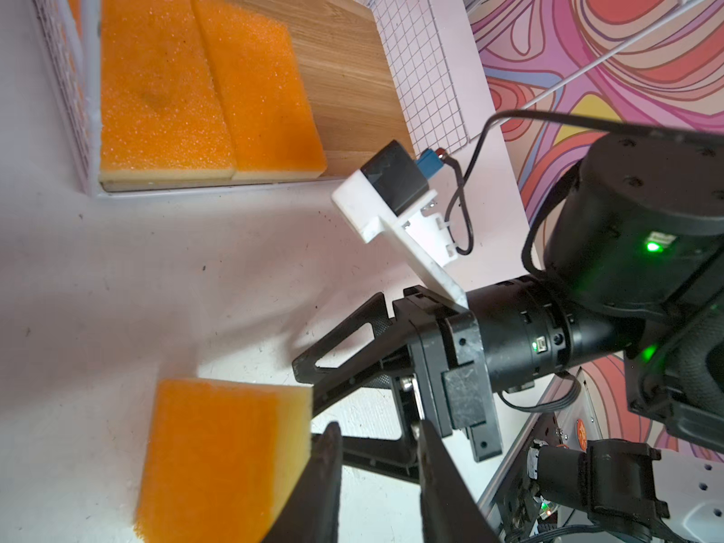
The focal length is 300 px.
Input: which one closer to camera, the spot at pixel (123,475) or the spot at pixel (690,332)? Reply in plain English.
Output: Looking at the spot at pixel (123,475) and the spot at pixel (690,332), the camera sits closer to the spot at pixel (690,332).
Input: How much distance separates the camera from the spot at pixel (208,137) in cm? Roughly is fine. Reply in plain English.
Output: The distance between the lens and the spot at pixel (208,137) is 19 cm.
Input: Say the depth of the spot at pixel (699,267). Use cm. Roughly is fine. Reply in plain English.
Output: The z-distance from the camera to the spot at pixel (699,267) is 12 cm.
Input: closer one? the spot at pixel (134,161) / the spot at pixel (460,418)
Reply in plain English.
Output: Of the spot at pixel (134,161) and the spot at pixel (460,418), nearest the camera position is the spot at pixel (460,418).
